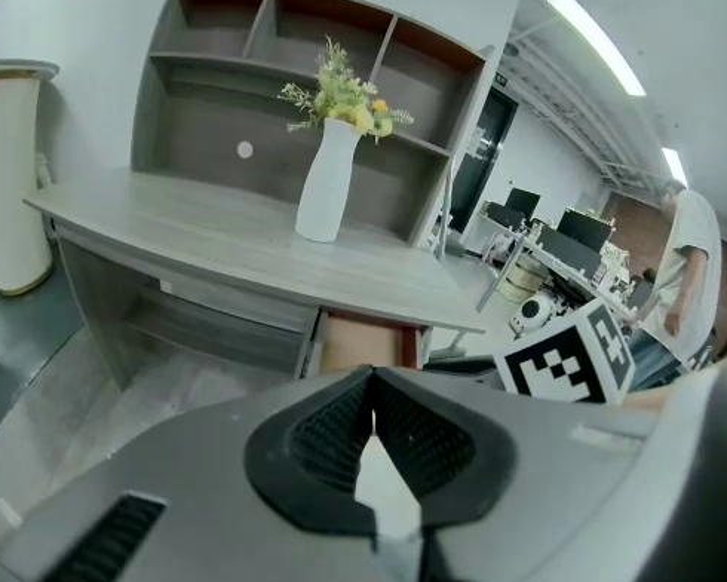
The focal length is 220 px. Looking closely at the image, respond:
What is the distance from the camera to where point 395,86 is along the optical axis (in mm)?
464

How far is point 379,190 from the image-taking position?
63.8 centimetres

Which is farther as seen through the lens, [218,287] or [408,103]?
[408,103]

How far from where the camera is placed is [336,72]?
0.899 feet

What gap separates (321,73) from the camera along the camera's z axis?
0.28 meters

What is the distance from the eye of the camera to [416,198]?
0.64m

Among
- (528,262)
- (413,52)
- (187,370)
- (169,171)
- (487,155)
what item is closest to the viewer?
(413,52)

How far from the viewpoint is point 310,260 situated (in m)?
0.38

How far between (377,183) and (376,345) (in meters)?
0.47

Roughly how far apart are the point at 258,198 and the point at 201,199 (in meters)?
0.17

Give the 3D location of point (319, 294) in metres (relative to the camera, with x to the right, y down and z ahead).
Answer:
(-0.061, 0.006, 0.311)

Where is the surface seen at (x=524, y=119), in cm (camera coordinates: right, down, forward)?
(255.5, -258.2, 241.7)

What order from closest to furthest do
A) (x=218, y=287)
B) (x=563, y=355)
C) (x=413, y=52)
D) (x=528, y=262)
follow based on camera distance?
(x=563, y=355) < (x=218, y=287) < (x=413, y=52) < (x=528, y=262)

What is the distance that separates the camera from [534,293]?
247.2 cm

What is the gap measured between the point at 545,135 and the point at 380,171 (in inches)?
161.29

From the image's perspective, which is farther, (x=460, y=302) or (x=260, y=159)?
(x=260, y=159)

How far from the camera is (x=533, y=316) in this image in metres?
1.76

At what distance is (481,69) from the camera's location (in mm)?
361

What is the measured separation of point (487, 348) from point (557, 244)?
1386mm

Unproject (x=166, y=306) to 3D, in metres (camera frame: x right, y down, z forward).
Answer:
(-0.677, 0.076, 0.639)

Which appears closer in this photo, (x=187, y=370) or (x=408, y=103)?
(x=408, y=103)

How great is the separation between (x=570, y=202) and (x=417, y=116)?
466.8cm

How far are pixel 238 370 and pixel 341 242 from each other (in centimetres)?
76.2
